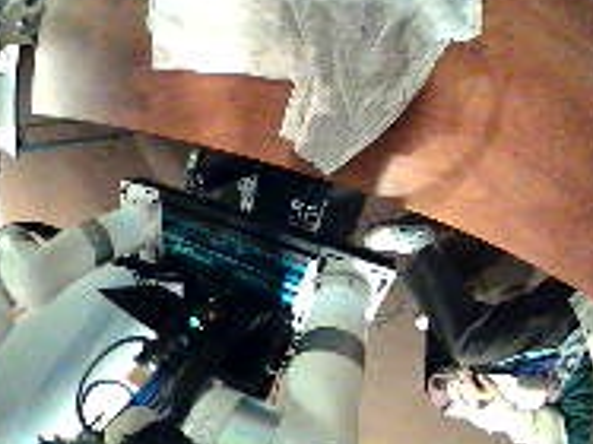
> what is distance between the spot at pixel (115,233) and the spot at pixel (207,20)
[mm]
394
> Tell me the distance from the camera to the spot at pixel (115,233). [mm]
370
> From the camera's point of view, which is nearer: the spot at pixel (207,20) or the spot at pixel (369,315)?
spot at pixel (207,20)
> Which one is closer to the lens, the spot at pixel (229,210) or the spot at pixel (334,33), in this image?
spot at pixel (334,33)
